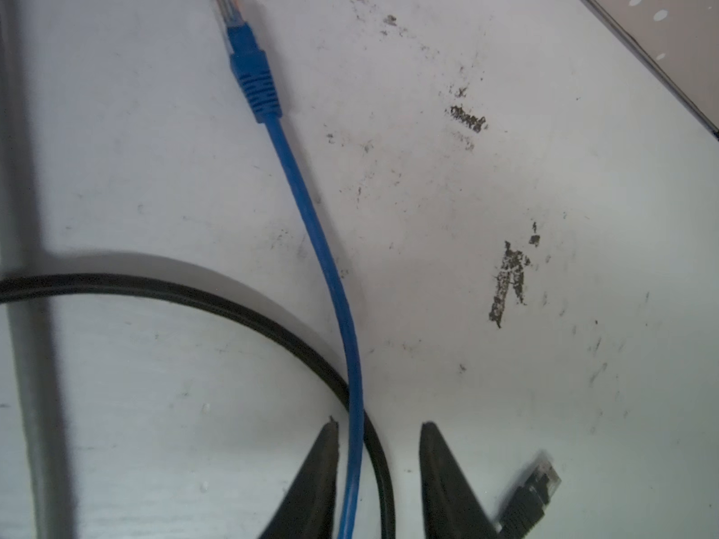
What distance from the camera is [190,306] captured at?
0.11m

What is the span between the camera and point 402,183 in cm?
15.2

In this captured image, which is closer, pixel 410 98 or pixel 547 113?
pixel 410 98

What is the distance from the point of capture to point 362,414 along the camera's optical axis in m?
0.13

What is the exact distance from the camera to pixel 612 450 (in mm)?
198

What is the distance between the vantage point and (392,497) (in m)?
0.13

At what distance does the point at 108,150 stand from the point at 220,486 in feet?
0.39

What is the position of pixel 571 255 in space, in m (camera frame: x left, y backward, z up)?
(-0.144, -0.195, 0.009)

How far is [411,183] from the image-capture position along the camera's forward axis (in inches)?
6.05

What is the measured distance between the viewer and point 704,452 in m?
0.24

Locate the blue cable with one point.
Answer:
[310, 210]

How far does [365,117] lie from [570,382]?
19.5 cm

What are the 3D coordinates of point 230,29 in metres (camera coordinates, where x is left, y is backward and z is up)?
(0.050, -0.122, 0.089)

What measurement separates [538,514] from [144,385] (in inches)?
7.79

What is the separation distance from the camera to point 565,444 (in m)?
0.18

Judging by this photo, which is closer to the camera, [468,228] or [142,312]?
[142,312]

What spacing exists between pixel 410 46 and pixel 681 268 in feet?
0.97

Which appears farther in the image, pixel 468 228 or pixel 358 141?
pixel 468 228
